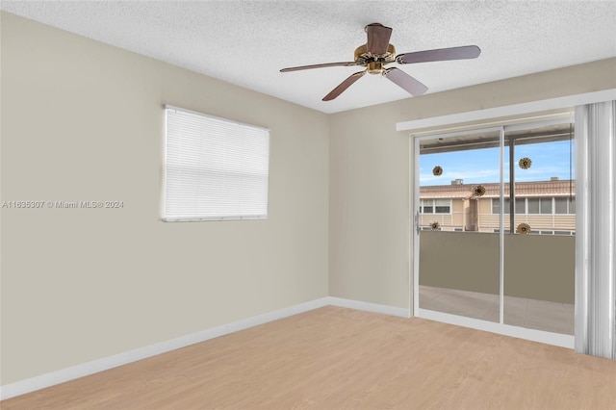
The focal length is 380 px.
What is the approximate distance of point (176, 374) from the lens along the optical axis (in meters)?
2.88

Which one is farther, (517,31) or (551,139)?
(551,139)

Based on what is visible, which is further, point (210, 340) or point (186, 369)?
point (210, 340)

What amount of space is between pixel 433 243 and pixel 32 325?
3906 millimetres

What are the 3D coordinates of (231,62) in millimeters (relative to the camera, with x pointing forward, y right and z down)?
(3404, -693, -1294)

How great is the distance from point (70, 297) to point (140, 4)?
2.14 metres

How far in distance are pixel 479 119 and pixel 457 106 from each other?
0.31 meters

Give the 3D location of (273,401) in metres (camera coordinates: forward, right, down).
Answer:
(2.49, -0.23, 1.30)

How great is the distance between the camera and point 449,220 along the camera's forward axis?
4.31 metres

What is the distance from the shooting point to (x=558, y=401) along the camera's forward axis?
247 cm

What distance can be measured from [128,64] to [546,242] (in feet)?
13.8

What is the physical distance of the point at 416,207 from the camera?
454 cm

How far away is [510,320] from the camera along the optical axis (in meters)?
3.96

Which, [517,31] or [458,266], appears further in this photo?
[458,266]

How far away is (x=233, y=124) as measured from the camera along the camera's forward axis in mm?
3939

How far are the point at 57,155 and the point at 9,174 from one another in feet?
1.05

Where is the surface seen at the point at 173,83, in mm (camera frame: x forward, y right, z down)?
(3482, -1244, -1128)

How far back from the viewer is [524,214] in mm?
3824

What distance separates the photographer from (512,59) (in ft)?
10.8

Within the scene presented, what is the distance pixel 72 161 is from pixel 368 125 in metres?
3.30

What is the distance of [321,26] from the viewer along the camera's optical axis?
273cm
